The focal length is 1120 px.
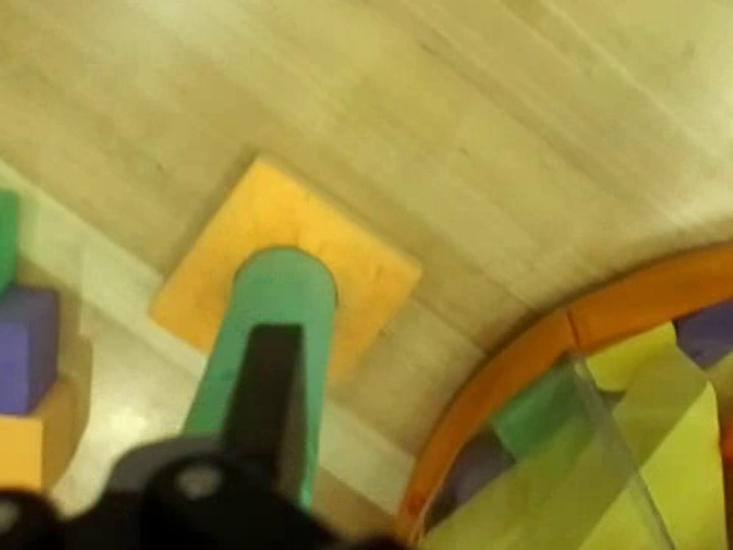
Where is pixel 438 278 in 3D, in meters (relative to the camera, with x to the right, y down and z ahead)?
(0.028, 0.001, 0.426)

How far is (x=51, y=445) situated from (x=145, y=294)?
65 mm

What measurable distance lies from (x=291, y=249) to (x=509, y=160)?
0.285 feet

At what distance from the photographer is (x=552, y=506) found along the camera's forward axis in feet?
1.231

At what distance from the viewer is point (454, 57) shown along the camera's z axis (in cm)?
40.1

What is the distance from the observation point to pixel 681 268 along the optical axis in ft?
1.330

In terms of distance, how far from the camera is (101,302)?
434mm

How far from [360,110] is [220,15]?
6.0cm

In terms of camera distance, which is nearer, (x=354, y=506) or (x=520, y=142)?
(x=520, y=142)

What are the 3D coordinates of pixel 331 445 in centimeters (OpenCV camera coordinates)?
(-1.4, 6.8, 44.7)

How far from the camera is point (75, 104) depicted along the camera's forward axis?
16.22 inches

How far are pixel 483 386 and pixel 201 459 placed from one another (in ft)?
1.001

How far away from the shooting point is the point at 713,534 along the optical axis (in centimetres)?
35.2

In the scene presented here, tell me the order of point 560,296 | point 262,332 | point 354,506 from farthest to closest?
point 354,506
point 560,296
point 262,332

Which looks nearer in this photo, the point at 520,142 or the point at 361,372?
the point at 520,142

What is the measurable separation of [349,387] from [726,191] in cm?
16.2

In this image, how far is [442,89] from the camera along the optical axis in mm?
405

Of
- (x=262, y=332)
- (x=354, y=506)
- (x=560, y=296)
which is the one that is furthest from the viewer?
(x=354, y=506)

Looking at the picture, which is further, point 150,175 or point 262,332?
point 150,175

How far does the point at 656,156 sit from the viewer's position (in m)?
0.408

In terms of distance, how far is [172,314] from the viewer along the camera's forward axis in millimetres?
421

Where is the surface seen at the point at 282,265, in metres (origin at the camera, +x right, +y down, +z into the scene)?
(-0.029, -0.003, 0.393)

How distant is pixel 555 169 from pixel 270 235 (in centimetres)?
10.8
